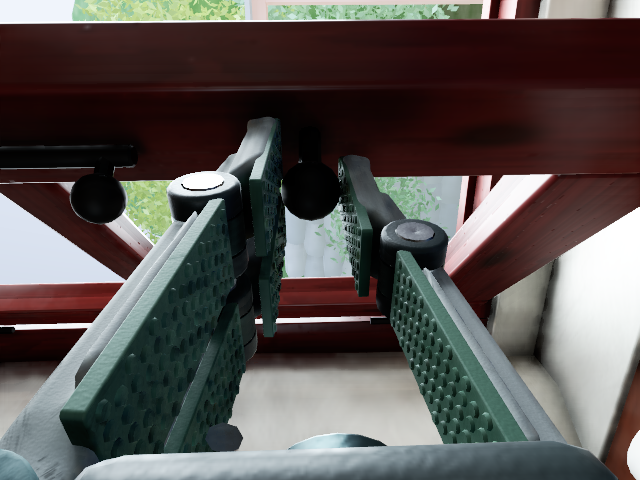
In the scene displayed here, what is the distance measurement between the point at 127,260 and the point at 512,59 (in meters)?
0.320

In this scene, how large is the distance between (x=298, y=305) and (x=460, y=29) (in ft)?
1.297

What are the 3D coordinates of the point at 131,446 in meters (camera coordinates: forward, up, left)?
(0.067, -0.032, 0.029)

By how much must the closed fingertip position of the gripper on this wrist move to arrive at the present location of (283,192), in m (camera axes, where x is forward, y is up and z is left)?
(0.004, 0.006, 0.012)

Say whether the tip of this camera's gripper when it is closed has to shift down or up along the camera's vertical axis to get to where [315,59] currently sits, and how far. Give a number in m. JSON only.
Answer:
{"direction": "up", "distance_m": 0.059}

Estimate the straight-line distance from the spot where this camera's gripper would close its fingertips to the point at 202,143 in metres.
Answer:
0.066

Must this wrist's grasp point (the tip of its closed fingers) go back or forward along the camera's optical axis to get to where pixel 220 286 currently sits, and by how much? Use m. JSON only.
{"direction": "back", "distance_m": 0.067}

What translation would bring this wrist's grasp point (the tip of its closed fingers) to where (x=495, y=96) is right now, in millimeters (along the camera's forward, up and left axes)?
(1, 45, -76)

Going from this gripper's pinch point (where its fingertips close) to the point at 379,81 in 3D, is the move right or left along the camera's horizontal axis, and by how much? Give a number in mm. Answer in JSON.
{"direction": "right", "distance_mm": 27}

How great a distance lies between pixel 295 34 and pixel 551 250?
0.291m

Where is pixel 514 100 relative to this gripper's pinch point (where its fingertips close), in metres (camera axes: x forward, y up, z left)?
(0.004, 0.044, -0.085)

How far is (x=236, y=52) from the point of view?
174 mm

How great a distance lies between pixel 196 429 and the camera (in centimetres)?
9.6

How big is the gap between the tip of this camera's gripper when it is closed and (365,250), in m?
0.048

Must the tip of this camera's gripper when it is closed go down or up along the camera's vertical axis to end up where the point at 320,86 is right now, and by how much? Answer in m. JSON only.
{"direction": "up", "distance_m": 0.047}

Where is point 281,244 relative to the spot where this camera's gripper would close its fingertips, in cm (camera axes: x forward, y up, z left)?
(0.8, -1.6, 1.3)

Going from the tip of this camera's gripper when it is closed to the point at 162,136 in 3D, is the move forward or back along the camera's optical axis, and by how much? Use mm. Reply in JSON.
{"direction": "forward", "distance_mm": 20}

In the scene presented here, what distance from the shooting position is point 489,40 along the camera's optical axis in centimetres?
17.9

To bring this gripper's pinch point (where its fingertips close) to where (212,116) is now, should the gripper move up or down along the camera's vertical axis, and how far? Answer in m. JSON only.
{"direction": "up", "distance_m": 0.039}

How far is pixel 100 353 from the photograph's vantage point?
64 millimetres
